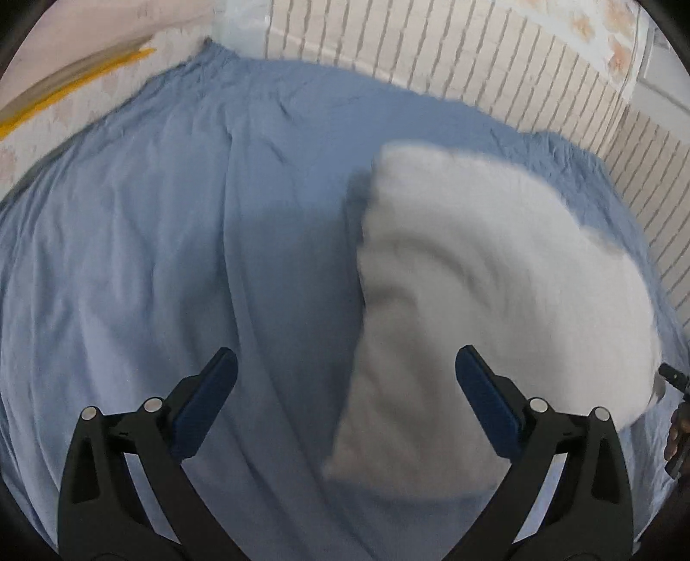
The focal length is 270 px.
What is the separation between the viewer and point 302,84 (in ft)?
1.737

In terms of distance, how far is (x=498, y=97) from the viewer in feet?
3.245

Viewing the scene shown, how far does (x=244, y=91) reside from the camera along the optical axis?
0.460 meters

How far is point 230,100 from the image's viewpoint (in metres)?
0.422

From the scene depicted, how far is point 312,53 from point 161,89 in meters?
0.866

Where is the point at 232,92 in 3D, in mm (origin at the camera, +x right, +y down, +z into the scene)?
(-246, -409, 449)

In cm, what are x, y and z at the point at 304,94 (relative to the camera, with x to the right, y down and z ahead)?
(-9.1, -40.9, 48.9)

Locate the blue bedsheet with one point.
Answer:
(172, 258)

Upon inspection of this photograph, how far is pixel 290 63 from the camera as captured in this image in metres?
0.650

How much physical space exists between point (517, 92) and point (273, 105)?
1287mm

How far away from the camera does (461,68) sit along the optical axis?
92.9 centimetres

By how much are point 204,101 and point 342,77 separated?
41.2 cm

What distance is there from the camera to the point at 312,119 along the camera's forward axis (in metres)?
0.421

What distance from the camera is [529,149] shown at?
90.9cm
